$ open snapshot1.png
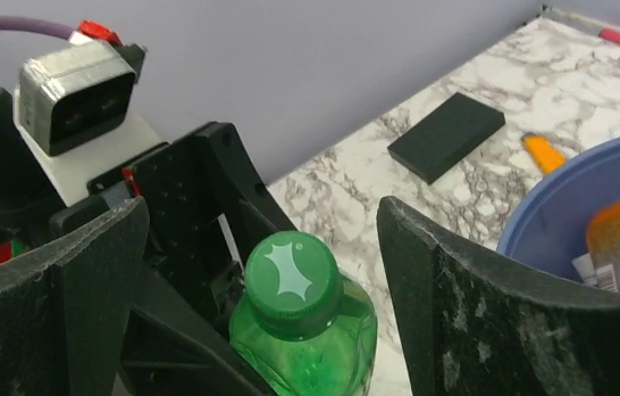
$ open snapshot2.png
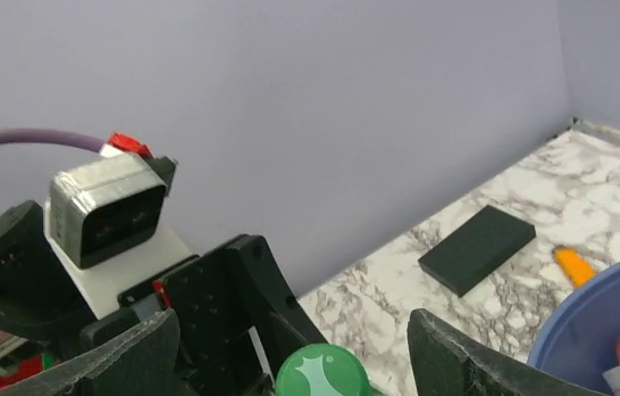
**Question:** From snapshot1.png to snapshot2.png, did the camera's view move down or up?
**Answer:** Up

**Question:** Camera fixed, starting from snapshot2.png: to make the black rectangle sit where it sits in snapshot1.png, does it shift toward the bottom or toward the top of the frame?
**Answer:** Toward the top

